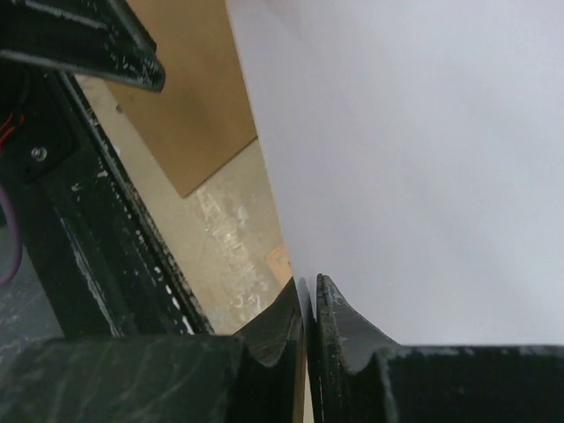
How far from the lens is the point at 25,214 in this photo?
39.6cm

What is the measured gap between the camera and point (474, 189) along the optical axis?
0.258 metres

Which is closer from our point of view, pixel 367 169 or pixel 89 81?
pixel 367 169

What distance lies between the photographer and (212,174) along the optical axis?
33.9 centimetres

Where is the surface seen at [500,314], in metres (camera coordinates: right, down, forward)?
(0.151, 0.071, 0.249)

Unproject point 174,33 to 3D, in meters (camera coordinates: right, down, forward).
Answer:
(-0.100, -0.166, 0.369)

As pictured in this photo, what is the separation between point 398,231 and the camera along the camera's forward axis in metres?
0.268

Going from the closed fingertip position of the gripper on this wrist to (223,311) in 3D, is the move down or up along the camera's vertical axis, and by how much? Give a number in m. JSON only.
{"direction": "down", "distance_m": 0.055}

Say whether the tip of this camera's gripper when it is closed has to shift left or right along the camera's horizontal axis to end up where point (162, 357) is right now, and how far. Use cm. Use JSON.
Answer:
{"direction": "left", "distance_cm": 2.2}

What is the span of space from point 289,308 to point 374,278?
7.03 inches

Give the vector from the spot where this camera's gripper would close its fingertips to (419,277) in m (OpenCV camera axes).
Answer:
(0.085, 0.018, 0.115)

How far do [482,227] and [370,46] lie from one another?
156 mm

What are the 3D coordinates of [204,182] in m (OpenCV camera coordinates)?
(-0.067, -0.025, 0.342)

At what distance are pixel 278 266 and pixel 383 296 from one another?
3.51 inches

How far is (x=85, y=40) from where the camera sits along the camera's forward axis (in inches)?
7.45

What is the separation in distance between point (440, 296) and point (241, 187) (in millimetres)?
180

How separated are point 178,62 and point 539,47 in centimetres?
29.7

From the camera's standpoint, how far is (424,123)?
26.8 centimetres

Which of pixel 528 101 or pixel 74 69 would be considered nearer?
pixel 74 69

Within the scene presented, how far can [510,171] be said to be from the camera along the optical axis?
253 mm

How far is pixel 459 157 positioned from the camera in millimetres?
261

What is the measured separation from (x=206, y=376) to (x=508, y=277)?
274 millimetres

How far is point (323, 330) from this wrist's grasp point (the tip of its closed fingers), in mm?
59

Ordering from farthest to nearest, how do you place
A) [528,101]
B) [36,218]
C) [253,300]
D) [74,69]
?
[36,218], [253,300], [528,101], [74,69]

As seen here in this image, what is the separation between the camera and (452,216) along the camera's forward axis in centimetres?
26.0

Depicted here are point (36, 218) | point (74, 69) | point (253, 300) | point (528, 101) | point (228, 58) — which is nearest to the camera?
point (74, 69)

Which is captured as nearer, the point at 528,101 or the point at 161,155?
the point at 528,101
